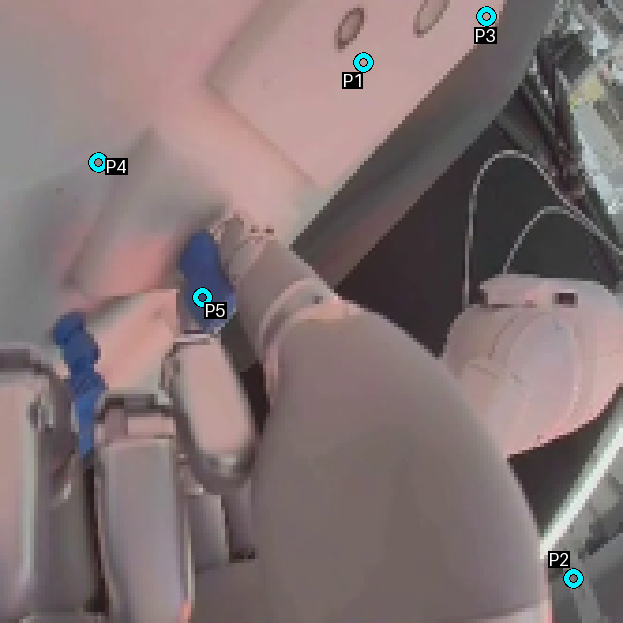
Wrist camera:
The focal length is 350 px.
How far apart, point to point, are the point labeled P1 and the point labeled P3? 12.0 centimeters
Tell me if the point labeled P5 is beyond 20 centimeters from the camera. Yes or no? no
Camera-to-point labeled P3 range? 17.1 centimeters
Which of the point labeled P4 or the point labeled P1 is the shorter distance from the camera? the point labeled P4
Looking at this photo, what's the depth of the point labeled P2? 186.3 centimeters
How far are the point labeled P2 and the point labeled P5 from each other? 312.6 centimeters
